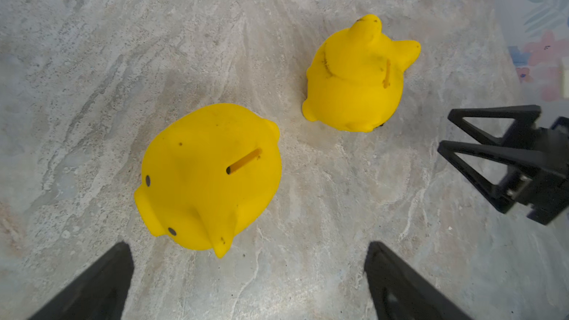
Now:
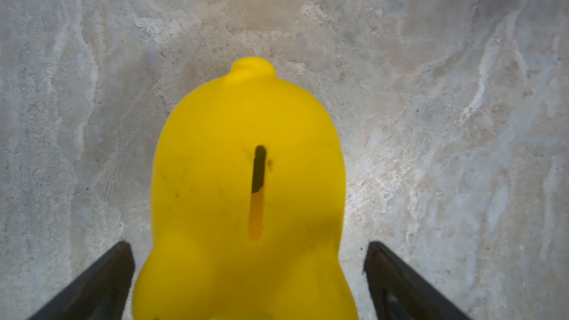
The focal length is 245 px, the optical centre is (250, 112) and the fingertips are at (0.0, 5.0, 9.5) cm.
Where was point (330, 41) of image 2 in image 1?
[345, 168]
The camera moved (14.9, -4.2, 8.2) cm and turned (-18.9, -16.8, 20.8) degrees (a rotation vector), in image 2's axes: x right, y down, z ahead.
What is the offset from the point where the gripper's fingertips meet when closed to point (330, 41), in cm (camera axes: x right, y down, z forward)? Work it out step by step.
Same point in image 1: (345, 168)
Lens distortion: small
Corrected for the turn = (345, 168) rotated by (18.9, 16.8, -20.8) degrees = (442, 31)
Parallax in x = 442 - 330 = 112 px
Pixels from centre = 442 - 250 = 192 px
Depth = (focal length * move right - pixels from centre * move ahead) / parallax = (245 * 14.9 - 192 * 8.2) / 112 = (3650.5 - 1574.4) / 112 = 2076.1 / 112 = 18.5 cm
Right of the camera ~ 6.0 cm
Down from the camera ~ -5.1 cm
From the fingertips = (right, down, depth) - fingertips = (6.0, -5.1, 18.5) - (0.0, 5.0, 9.5) = (6.0, -10.1, 9.0) cm
Between the fingers? no
